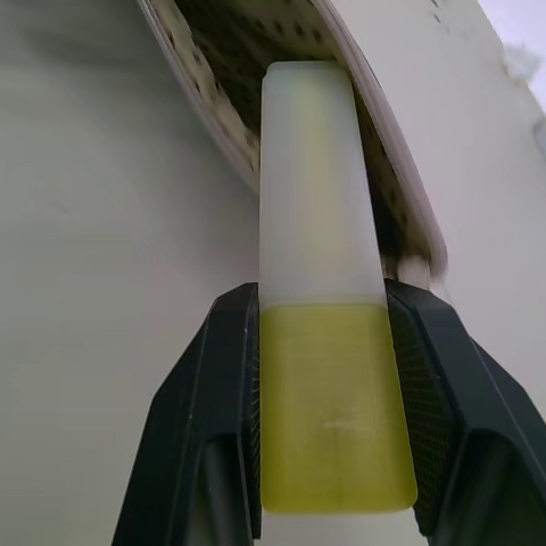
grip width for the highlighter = 24 mm
